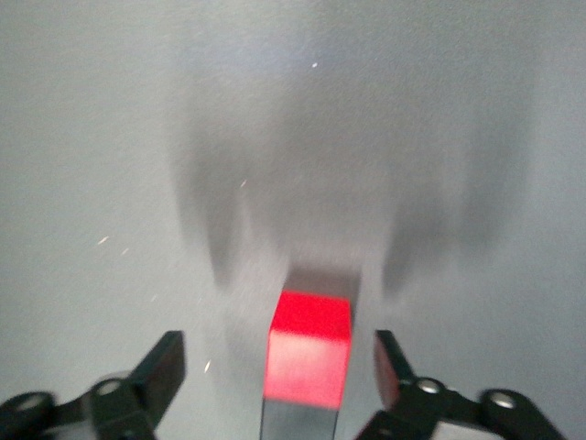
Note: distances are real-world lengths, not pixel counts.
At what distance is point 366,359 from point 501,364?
0.069 metres

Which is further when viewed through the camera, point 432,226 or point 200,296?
point 200,296

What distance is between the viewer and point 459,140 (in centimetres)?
15.6

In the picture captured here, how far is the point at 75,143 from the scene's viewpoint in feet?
0.561

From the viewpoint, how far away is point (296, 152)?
0.163 meters

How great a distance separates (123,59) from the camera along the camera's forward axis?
0.521ft

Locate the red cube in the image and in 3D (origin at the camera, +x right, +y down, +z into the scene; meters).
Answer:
(309, 357), at (0.006, 0.057, 0.148)

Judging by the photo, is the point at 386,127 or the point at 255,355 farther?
the point at 255,355

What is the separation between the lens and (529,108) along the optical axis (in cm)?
15.0

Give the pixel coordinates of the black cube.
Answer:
(298,427)

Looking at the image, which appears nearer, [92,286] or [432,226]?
[432,226]

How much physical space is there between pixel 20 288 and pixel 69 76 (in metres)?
0.120

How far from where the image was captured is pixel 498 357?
0.181m

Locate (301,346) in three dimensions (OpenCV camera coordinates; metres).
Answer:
(0.003, 0.052, 0.148)

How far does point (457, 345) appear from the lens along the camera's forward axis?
182mm

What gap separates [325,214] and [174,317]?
0.328 ft

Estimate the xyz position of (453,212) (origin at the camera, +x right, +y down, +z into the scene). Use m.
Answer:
(0.074, -0.004, 0.164)

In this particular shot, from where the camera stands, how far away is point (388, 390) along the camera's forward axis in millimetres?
124
